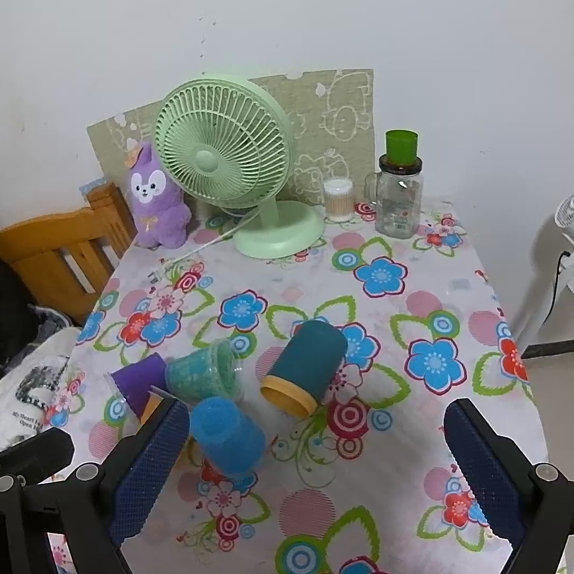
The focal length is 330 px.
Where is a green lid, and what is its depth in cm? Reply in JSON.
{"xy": [400, 143], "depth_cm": 45.7}
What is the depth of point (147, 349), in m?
0.465
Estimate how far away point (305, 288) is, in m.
0.515
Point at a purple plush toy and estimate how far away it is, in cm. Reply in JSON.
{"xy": [160, 214], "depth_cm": 58.5}
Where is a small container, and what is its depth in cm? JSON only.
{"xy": [338, 189], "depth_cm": 58.2}
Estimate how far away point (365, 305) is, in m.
0.481
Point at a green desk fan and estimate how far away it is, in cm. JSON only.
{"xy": [224, 141], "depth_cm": 37.2}
